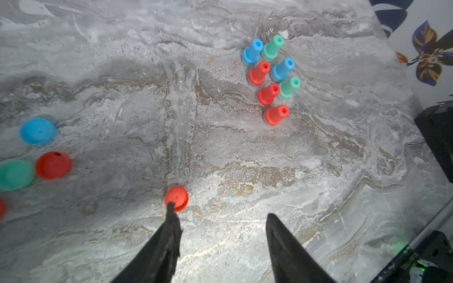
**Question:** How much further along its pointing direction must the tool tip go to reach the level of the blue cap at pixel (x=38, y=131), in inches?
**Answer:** ~3.3 inches.

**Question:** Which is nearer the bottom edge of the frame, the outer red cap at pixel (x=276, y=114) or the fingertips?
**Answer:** The fingertips.

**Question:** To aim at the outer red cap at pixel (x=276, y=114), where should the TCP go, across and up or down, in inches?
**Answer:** Right: 2.8 inches / up: 0.5 inches.

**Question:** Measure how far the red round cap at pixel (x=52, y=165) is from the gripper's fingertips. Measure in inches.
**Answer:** ~7.3 inches.

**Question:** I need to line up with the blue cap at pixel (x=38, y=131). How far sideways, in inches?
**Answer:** Left: 7.4 inches.

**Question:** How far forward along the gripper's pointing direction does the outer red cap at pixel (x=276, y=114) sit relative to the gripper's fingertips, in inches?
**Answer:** ~5.6 inches.

